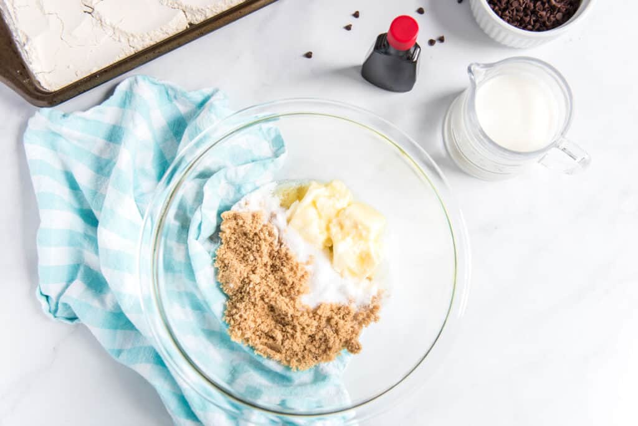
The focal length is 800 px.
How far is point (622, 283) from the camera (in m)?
0.68
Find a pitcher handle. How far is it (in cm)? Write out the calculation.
Location: (567, 158)
Endpoints: (541, 158), (590, 159)
Apparent size = √((590 - 541)² + (159 - 158)²) = 49 px
Physical size ≈ 3.9 cm
Depth = focal length × physical size / apparent size = 800 × 3.9 / 49 = 63.7 cm
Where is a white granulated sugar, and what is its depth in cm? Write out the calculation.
Location: (304, 251)
Endpoints: (248, 194), (357, 304)
Apparent size = √((357 - 248)² + (304 - 194)²) = 155 px
Physical size ≈ 12.2 cm
Depth = focal length × physical size / apparent size = 800 × 12.2 / 155 = 63.0 cm
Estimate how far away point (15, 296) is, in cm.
66.4
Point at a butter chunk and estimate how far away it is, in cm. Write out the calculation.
Location: (357, 240)
Endpoints: (354, 276), (360, 203)
Apparent size = √((360 - 354)² + (276 - 203)²) = 73 px
Physical size ≈ 5.8 cm
Depth = focal length × physical size / apparent size = 800 × 5.8 / 73 = 63.6 cm
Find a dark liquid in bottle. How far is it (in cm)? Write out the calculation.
Location: (392, 65)
Endpoints: (366, 59), (417, 72)
Apparent size = √((417 - 366)² + (72 - 59)²) = 53 px
Physical size ≈ 4.2 cm
Depth = focal length × physical size / apparent size = 800 × 4.2 / 53 = 63.4 cm
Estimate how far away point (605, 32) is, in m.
0.69
